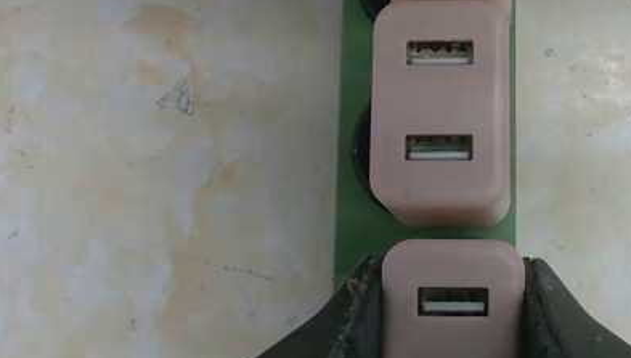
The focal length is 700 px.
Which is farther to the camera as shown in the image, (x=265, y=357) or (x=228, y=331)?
(x=228, y=331)

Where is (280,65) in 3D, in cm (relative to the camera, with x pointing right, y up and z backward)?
(-1.0, 3.5, -21.8)

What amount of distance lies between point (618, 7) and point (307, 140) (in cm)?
10.1

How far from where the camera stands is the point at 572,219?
0.620 feet

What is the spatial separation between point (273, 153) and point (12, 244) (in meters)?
0.09

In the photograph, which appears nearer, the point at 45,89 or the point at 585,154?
the point at 585,154

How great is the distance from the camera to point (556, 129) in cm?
19.4

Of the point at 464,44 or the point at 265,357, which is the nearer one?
the point at 265,357

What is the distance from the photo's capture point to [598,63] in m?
0.19

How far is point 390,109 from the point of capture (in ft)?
0.41

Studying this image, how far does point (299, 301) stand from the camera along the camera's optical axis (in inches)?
8.10

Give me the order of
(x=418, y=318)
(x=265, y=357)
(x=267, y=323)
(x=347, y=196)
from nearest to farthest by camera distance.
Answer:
1. (x=265, y=357)
2. (x=418, y=318)
3. (x=347, y=196)
4. (x=267, y=323)

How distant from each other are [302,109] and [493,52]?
3.86 inches

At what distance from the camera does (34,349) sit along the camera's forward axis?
22.4cm

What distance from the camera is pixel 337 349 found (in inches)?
3.79

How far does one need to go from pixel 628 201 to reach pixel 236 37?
12.8cm

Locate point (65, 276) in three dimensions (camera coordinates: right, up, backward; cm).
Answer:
(-7.3, -2.9, -22.5)

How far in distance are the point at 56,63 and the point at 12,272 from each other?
0.07 metres

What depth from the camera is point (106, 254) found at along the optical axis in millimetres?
223

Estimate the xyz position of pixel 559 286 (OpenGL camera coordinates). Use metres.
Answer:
(0.044, -0.020, -0.120)

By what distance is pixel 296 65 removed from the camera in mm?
217

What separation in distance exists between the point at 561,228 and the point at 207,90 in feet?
0.38

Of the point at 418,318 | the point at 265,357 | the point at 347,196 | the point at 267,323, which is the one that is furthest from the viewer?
the point at 267,323
